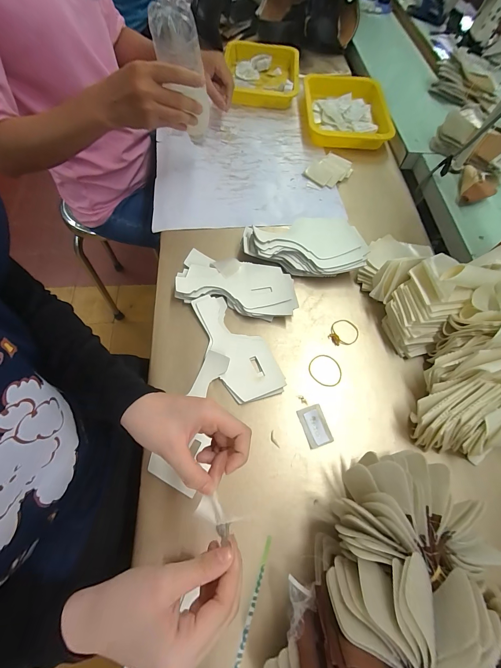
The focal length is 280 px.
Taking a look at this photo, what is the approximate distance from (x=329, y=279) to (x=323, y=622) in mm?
443

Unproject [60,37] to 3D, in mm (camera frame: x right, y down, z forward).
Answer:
(-312, -488, 458)

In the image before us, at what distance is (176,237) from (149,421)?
1.249 feet

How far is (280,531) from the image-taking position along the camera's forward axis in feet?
1.118

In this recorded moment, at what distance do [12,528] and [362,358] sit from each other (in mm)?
461

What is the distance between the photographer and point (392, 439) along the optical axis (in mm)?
394

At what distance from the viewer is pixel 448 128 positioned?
0.550 meters

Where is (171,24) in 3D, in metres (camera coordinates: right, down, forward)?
(-0.107, -0.416, 0.375)

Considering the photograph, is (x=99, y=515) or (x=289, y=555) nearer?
(x=289, y=555)

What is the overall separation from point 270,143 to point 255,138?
0.039 metres

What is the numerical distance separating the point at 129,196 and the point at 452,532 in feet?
2.822

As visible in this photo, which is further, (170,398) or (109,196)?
(109,196)

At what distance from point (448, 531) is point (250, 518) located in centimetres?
21.8

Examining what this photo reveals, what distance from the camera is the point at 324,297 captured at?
1.585 feet

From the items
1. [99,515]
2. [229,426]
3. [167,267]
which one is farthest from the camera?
[167,267]

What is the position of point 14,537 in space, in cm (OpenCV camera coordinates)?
(-22.3, 19.2, 26.4)

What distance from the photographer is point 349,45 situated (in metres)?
0.767

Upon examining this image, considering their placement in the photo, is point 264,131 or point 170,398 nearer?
point 170,398

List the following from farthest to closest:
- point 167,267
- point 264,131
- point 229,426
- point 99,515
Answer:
point 264,131
point 167,267
point 99,515
point 229,426

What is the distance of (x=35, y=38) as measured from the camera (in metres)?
0.449

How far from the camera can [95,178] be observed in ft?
2.097

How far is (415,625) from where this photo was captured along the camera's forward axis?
8.81 inches

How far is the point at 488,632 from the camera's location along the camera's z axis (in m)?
0.225
